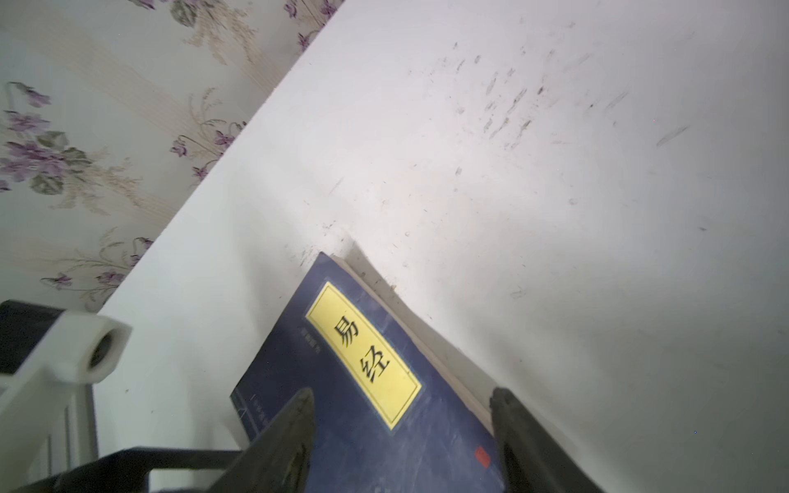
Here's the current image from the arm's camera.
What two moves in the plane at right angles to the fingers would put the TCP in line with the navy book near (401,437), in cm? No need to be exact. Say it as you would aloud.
right: zero centimetres and down: seven centimetres
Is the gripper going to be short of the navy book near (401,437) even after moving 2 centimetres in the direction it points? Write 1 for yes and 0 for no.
1
